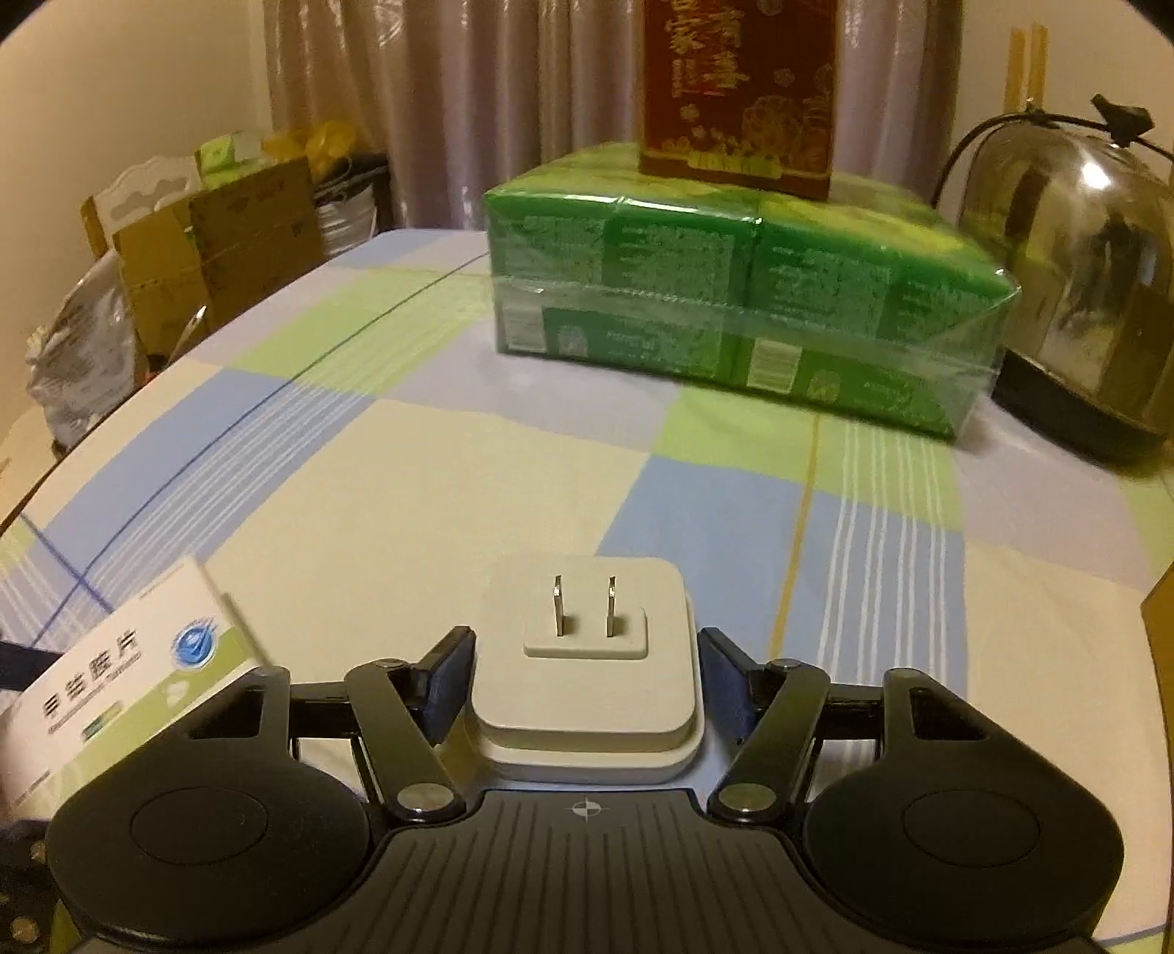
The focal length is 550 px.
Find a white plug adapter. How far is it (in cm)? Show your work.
Pixel: (588, 661)
Opposite edges: (476, 663), (699, 670)
Span in the image = √((699 - 476)² + (670 - 663)²) = 223 px
Physical span ≈ 5.0 cm
Distance = focal length × physical span / span in the image = 550 × 5.0 / 223 = 12.3 cm
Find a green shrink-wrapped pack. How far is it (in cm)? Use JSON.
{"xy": [742, 323], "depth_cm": 24.2}
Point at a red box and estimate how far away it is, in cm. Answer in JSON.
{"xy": [742, 81], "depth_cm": 20.8}
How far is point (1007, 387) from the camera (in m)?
0.26
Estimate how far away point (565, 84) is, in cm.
97.6
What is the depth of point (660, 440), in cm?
24.1
